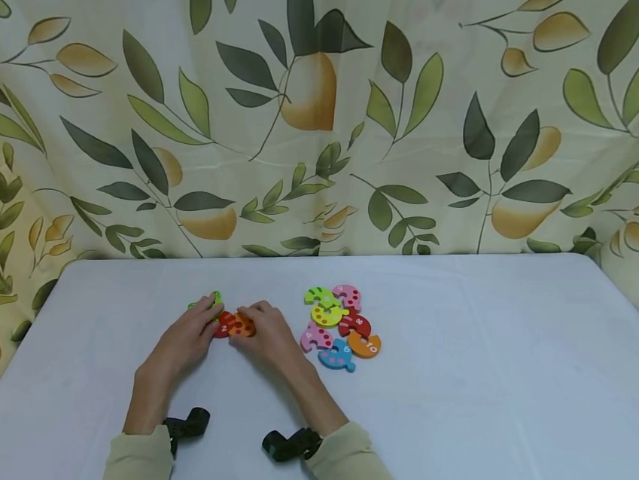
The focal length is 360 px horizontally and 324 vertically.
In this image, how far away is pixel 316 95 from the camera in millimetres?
496

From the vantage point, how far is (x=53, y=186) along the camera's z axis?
0.553 metres

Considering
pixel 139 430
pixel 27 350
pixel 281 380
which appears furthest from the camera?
pixel 27 350

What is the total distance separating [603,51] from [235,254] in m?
0.603

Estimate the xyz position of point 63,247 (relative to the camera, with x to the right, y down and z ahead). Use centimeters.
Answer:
(-49.1, 1.7, 62.6)

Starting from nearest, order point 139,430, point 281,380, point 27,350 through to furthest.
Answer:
1. point 139,430
2. point 281,380
3. point 27,350

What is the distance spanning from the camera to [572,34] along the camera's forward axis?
1.515 ft

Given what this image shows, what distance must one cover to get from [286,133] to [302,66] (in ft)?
0.317

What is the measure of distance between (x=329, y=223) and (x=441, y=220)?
197mm

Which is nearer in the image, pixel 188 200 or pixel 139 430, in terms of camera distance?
pixel 139 430

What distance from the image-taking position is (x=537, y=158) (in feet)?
1.939

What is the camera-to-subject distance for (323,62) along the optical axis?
1.518 feet

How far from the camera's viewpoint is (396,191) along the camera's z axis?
612 millimetres

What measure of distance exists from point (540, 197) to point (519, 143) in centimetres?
12.9

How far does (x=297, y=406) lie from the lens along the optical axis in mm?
452

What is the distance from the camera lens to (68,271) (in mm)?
638

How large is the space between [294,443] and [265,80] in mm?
493

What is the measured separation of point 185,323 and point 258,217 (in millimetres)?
232

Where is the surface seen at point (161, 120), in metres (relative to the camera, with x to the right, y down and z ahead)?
(-0.214, -0.181, 0.462)

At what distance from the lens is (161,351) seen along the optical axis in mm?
469

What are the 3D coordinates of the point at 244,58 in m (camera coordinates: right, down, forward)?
(-0.089, -0.240, 0.418)

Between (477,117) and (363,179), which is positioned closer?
(477,117)

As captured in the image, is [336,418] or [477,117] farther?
[477,117]
